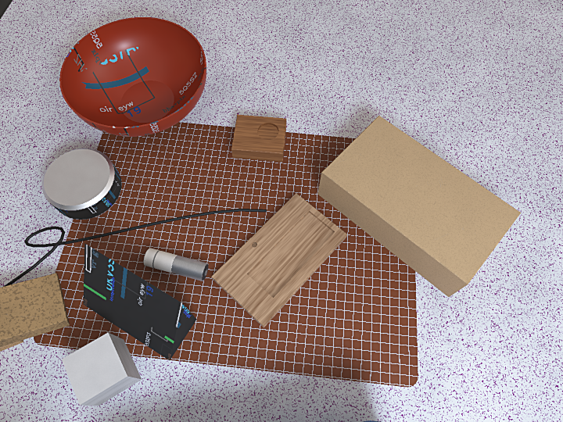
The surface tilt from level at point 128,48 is 49°.
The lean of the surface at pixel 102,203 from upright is 1°.
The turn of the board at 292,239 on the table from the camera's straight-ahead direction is 42°.
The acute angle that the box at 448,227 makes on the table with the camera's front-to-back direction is 49°.
